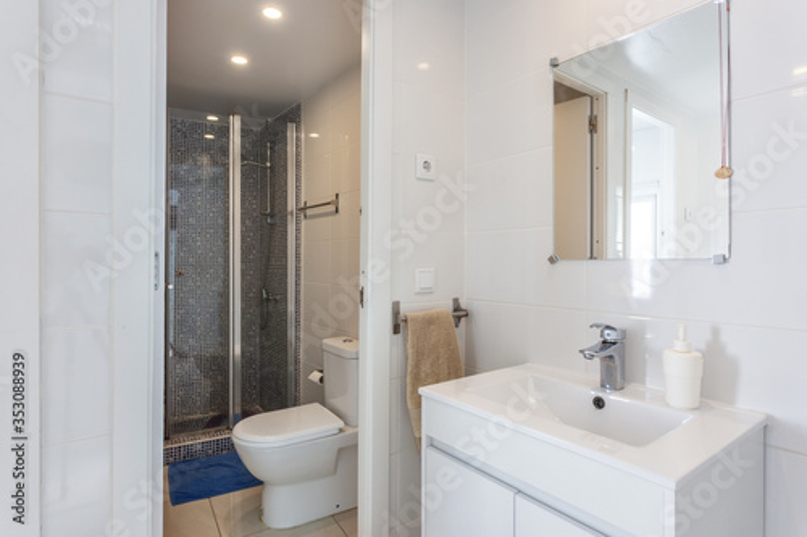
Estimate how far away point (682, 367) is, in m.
0.958
